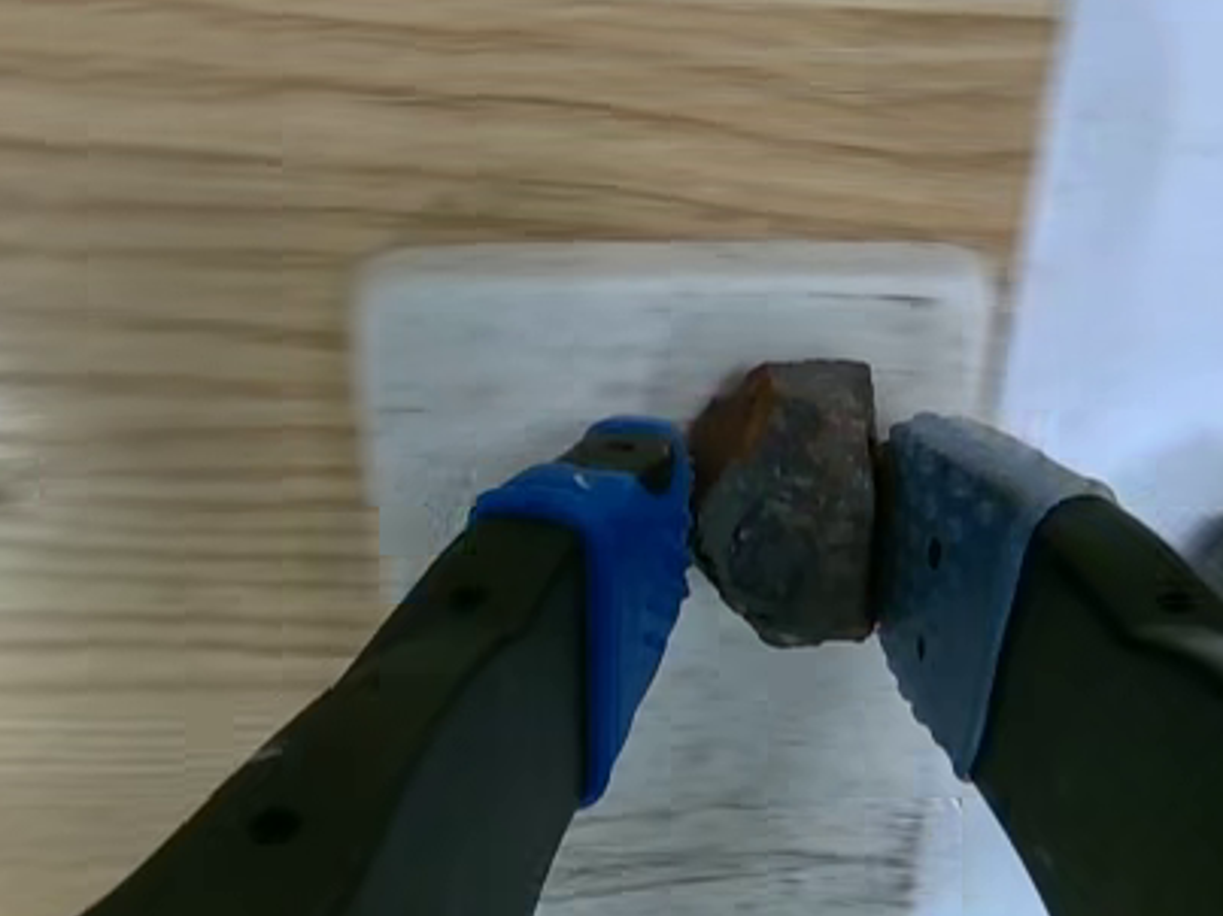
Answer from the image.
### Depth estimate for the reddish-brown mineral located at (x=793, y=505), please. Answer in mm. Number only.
130

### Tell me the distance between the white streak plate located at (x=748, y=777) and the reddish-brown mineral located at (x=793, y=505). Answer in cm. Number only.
3.2

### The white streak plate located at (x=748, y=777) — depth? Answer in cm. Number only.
13.6

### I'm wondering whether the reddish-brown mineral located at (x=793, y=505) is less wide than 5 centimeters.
yes

